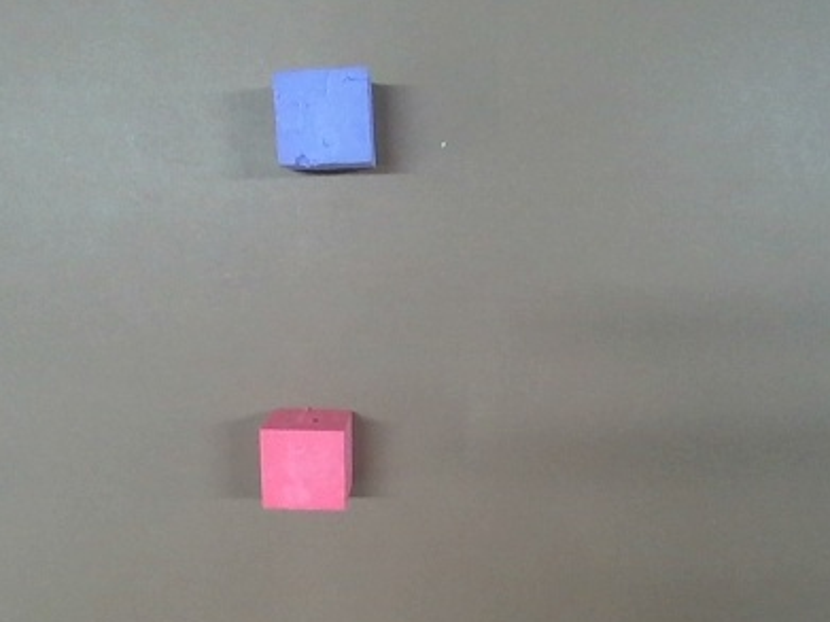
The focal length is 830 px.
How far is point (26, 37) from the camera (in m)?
0.576
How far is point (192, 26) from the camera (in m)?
0.573
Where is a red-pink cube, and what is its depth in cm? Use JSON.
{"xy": [308, 463], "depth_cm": 58.1}
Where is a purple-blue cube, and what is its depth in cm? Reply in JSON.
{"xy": [327, 119], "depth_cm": 52.7}
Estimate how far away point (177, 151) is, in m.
0.592
